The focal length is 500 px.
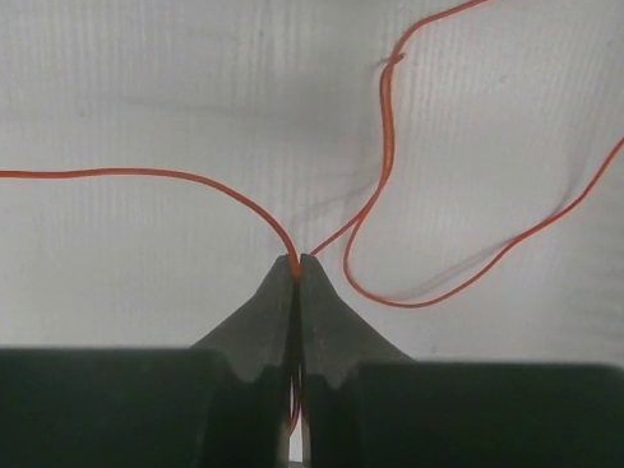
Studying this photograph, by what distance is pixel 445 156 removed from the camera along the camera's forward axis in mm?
222

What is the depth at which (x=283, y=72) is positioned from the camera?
0.211m

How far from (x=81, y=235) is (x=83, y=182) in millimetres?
28

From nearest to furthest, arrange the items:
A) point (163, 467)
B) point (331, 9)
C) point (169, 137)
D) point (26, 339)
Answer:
1. point (163, 467)
2. point (331, 9)
3. point (169, 137)
4. point (26, 339)

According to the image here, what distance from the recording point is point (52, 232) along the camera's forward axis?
0.807ft

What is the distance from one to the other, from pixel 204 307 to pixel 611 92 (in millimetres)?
215

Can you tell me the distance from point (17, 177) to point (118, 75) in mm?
75

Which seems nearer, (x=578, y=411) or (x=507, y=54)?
(x=578, y=411)

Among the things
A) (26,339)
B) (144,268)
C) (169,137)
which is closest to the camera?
(169,137)

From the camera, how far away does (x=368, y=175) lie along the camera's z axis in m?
0.226

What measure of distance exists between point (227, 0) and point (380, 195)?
108mm

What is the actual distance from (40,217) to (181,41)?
11.5 centimetres

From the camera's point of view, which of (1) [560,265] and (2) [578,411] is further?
(1) [560,265]

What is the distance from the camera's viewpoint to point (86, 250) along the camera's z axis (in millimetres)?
249

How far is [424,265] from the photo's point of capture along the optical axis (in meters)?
0.242

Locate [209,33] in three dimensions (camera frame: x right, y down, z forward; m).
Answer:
(-0.044, -0.086, 0.207)

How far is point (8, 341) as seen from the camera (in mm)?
274

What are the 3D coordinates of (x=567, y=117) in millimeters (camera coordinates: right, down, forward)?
(111, -51, 214)

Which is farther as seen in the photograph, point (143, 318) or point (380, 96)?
point (143, 318)

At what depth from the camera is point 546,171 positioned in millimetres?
223

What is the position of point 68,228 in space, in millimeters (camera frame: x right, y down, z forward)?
(-123, -3, 245)

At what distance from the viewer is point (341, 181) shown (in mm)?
228
